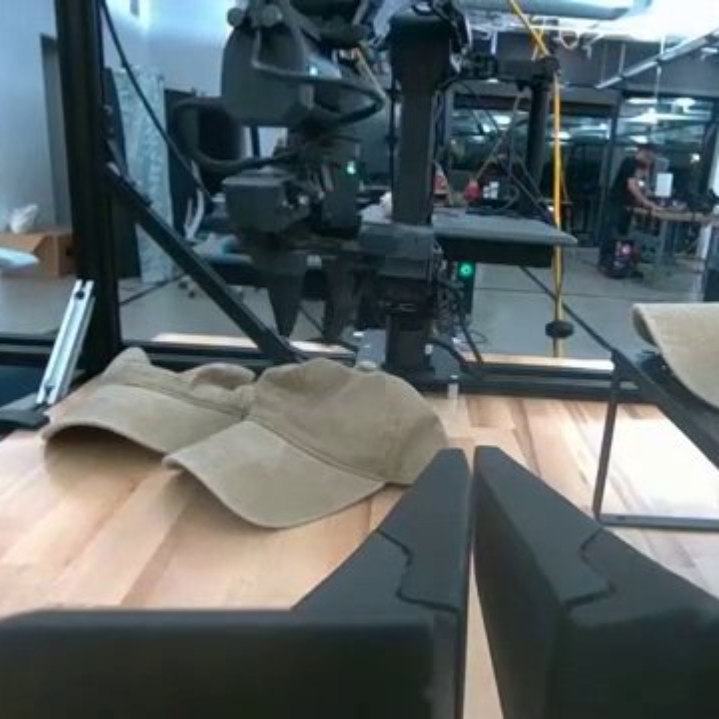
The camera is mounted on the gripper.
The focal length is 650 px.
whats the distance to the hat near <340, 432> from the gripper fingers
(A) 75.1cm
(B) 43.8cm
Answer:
(B)
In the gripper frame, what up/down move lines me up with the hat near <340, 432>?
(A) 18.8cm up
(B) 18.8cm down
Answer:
(B)
